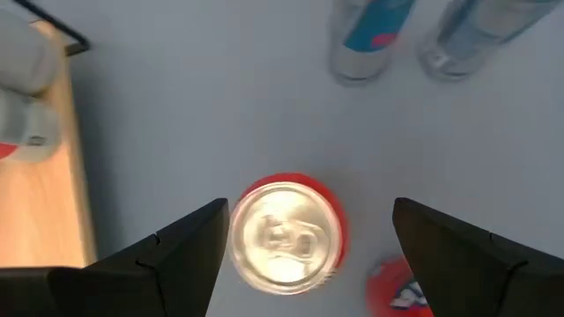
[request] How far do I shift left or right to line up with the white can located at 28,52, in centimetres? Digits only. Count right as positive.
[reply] -21.6
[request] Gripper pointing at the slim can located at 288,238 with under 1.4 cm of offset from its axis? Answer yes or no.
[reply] no
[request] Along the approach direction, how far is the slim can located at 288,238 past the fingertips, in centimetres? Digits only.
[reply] 1.8
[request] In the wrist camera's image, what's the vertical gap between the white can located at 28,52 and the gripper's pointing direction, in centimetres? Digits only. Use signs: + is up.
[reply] 6.0
